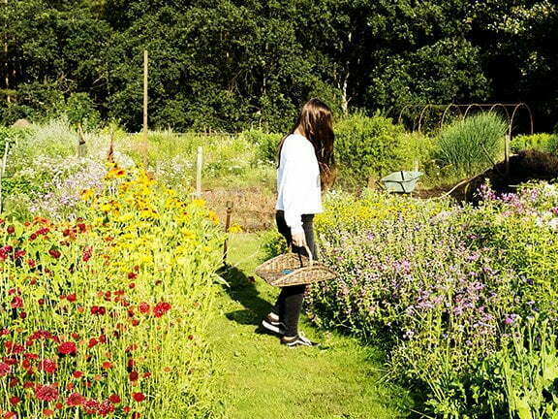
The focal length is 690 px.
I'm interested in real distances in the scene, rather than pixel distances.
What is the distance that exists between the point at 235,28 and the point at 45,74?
827 cm

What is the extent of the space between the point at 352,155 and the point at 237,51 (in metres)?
18.0

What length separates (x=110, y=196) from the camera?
539 centimetres

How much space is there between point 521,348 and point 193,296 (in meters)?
1.72

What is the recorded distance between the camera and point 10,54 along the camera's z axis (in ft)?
101

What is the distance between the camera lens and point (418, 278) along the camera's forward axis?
180 inches

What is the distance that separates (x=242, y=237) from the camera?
874cm

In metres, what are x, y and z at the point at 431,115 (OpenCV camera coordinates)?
(5.47, -3.36, 24.39)

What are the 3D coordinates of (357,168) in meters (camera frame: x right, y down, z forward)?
(1.51, -0.78, 13.08)

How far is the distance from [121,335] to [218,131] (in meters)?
25.2

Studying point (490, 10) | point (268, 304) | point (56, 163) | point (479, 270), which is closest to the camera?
point (479, 270)

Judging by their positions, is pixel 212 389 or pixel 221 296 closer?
pixel 212 389

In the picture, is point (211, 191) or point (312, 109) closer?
point (312, 109)

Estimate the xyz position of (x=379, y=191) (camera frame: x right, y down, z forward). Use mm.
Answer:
(1571, -281, 10730)

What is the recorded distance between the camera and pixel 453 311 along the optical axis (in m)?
3.91

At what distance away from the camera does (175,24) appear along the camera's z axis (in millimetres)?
29228

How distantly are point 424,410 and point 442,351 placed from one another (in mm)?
361

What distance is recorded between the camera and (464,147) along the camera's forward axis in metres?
13.5

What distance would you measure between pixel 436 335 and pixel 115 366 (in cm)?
189

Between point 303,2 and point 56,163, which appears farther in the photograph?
point 303,2

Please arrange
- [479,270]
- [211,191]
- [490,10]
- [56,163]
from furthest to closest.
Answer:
[490,10] → [211,191] → [56,163] → [479,270]

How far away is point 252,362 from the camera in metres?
4.53

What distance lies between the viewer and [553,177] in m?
9.11
